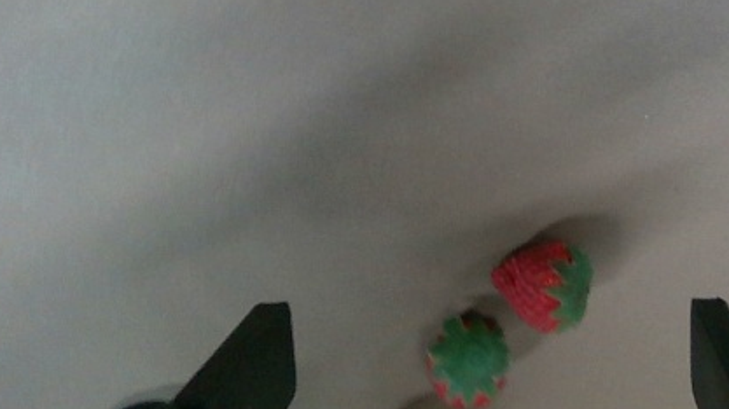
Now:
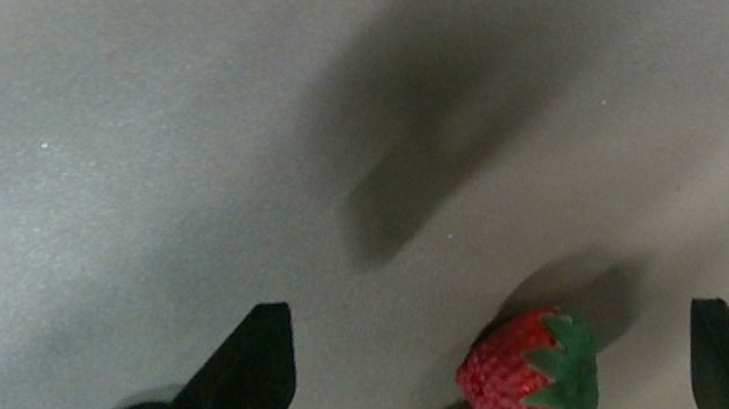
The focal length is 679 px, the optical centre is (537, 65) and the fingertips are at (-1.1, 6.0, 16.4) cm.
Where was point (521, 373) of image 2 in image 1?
[546, 272]
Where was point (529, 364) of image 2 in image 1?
[552, 269]
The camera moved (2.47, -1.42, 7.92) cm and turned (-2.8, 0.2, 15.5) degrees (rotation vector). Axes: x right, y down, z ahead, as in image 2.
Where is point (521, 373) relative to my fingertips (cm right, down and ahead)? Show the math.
In image 1: (546, 272)
Lens distortion: small
Without the rotation = (546, 272) rotated by (2.8, -0.2, -15.5) degrees = (593, 227)
Shift in y = 227 − 373 = -146 px
Pixels from centre = 227 − 65 = 162 px
Depth = (focal length × move down − pixels from centre × move ahead) / shift = (679 × (-1.42) − 162 × 7.92) / (-146) = (-964.18 − 1283.04) / (-146) = -2247.22 / (-146) = 15.4 cm
Right of the camera = (x − centre x) × depth / focal length = (521 − 537) × 15.4 / 679 = -0.4 cm
Down from the camera = (y − centre y) × depth / focal length = (373 − 65) × 15.4 / 679 = 7.0 cm
Offset = (right, down, depth) − fingertips = (-0.4, 7.0, 15.4) − (-1.1, 6.0, 16.4) = (0.7, 1.0, -1.0) cm
Between the fingers? yes
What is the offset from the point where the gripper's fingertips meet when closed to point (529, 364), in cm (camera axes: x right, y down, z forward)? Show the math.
In image 1: (552, 269)
Lens distortion: small
Without the rotation = (552, 269) rotated by (2.8, -0.2, -15.5) degrees = (598, 223)
Shift in y = 223 − 364 = -141 px
Pixels from centre = 223 − 65 = 158 px
Depth = (focal length × move down − pixels from centre × move ahead) / shift = (679 × (-1.42) − 158 × 7.92) / (-141) = (-964.18 − 1251.36) / (-141) = -2215.54 / (-141) = 15.7 cm
Right of the camera = (x − centre x) × depth / focal length = (529 − 537) × 15.7 / 679 = -0.2 cm
Down from the camera = (y − centre y) × depth / focal length = (364 − 65) × 15.7 / 679 = 6.9 cm
Offset = (right, down, depth) − fingertips = (-0.2, 6.9, 15.7) − (-1.1, 6.0, 16.4) = (0.9, 0.9, -0.7) cm
Between the fingers? yes
